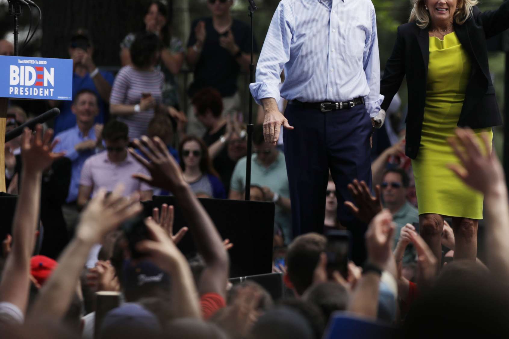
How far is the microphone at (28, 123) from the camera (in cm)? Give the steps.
Opposite edges: (5, 137), (59, 109)
Physical size across the view ~ 32.4 cm
Size in the image = sqrt((59 - 5)**2 + (137 - 109)**2) = 61 px
Focal length ~ 2140 px
Depth = focal length * physical size / size in the image = 2140 * 32.4 / 61 = 1136.7 cm
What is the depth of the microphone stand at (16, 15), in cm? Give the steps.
Opposite edges: (15, 0), (15, 55)
Physical size across the view ~ 32.9 cm
Size in the image = 55 - 0 = 55 px
Depth = focal length * physical size / size in the image = 2140 * 32.9 / 55 = 1280.1 cm
